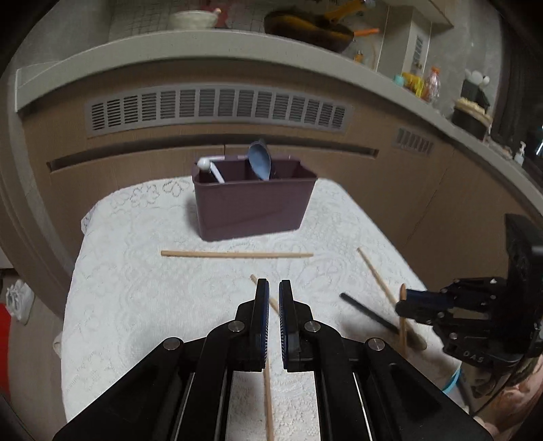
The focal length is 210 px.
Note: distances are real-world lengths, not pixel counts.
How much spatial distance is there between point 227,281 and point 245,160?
0.19m

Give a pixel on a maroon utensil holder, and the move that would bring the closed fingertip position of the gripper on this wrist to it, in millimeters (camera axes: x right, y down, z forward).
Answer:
(253, 200), offset (-26, -76, 167)

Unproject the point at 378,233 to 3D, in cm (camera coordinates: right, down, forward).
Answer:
(23.3, 1.0, 41.7)

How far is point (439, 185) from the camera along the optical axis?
0.68 meters

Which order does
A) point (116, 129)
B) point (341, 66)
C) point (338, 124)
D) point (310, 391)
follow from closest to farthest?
point (310, 391) → point (116, 129) → point (341, 66) → point (338, 124)

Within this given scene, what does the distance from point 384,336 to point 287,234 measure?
0.23m

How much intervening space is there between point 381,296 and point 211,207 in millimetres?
296

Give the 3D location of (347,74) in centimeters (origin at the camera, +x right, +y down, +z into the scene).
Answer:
(16.1, -33.2, 33.7)

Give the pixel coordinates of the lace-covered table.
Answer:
(136, 288)

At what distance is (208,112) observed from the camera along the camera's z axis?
0.34m

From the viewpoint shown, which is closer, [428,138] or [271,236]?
[271,236]

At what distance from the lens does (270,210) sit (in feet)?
1.06

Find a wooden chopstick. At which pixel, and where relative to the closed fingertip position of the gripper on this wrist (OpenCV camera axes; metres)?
[268, 404], offset (-0.003, 0.148, 0.032)

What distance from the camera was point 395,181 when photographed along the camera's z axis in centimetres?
65.6

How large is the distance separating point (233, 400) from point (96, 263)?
278 millimetres

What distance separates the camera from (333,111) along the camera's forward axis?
419 millimetres

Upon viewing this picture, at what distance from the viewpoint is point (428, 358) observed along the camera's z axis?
20.7cm

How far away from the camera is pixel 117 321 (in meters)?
0.19

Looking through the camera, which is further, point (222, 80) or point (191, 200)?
point (191, 200)

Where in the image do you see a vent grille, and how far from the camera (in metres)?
(217, 112), 0.349 metres

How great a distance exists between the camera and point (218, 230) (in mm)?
313
